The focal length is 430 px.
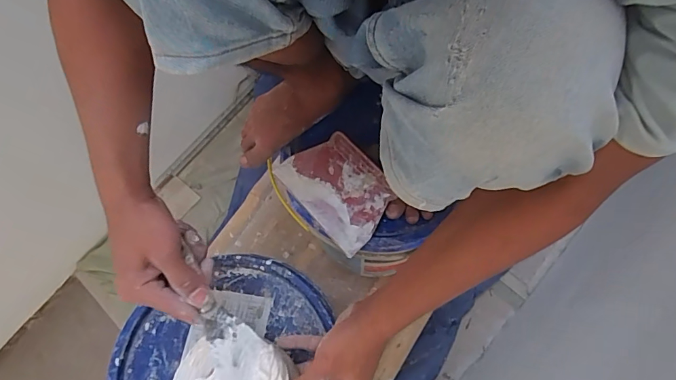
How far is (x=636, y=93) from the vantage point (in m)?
0.253

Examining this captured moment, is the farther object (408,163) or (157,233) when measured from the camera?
(157,233)

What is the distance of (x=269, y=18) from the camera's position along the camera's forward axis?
0.331 metres

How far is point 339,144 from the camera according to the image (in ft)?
2.103

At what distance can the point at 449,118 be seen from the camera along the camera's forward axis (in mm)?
241

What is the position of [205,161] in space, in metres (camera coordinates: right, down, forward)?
(-0.608, -0.133, 1.993)

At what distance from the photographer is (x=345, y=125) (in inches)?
27.04

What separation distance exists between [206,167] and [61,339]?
923mm

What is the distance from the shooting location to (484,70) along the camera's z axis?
0.714 ft

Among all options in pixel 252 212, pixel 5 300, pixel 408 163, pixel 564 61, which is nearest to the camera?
pixel 564 61

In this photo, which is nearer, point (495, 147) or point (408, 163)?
point (495, 147)

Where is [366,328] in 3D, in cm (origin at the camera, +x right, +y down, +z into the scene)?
(2.9, 14.0, 43.8)

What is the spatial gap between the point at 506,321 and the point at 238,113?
1.504 m

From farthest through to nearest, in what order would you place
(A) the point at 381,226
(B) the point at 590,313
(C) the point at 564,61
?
(B) the point at 590,313, (A) the point at 381,226, (C) the point at 564,61

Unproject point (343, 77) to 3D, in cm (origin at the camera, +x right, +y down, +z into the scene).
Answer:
(0.8, -15.8, 60.4)

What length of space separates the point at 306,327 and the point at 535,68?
0.463m

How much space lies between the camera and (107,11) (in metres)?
0.392

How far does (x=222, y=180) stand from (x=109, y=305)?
690 mm

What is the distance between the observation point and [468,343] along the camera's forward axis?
5.760 feet

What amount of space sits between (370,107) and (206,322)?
0.411m

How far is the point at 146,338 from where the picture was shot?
0.580 meters

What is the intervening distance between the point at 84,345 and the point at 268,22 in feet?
6.361

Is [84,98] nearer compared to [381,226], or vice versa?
[84,98]
